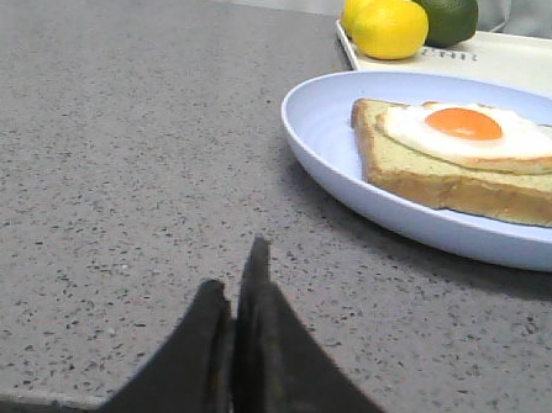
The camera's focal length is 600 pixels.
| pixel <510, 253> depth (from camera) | 0.26 m |
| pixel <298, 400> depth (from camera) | 0.08 m |
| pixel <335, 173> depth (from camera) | 0.28 m |
